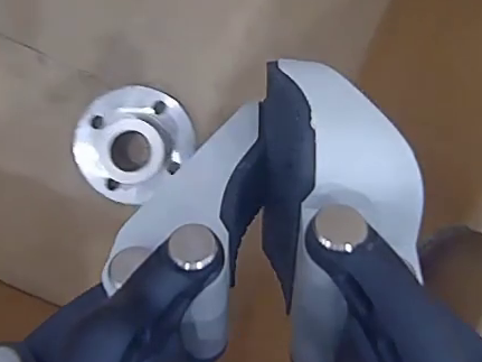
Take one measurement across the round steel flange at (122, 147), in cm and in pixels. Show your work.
Real size ≈ 5.5 cm
Edge pixels: (88, 182), (173, 97)
Size in pixels = √((173 - 88)² + (182 - 97)²) = 120 px
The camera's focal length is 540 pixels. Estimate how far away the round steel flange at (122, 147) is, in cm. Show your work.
Distance = focal length · real size / size in pixels = 540 · 5.5 / 120 = 24.8 cm
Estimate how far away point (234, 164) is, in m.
0.112
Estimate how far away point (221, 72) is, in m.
0.255
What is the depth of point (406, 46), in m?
0.210
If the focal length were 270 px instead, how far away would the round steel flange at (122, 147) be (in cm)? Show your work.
Distance = focal length · real size / size in pixels = 270 · 5.5 / 120 = 12.4 cm
